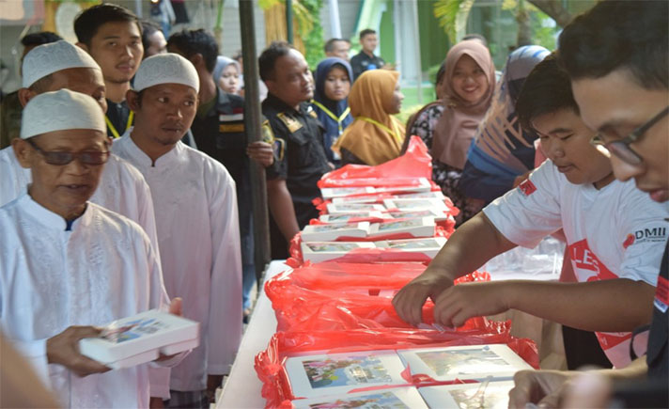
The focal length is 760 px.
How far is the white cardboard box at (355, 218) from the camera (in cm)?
300.0
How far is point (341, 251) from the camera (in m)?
2.48
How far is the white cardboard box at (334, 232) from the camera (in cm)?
268.2
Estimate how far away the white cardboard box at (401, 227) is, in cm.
270.7
